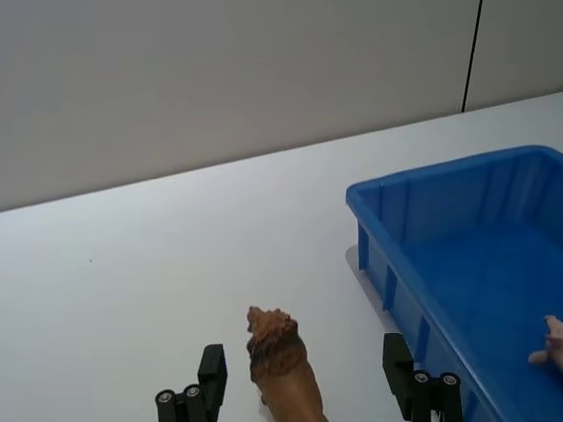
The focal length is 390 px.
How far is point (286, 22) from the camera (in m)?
0.425
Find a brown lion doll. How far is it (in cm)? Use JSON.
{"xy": [281, 372], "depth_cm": 18.2}
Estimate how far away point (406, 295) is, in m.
0.240
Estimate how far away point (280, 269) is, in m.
0.326
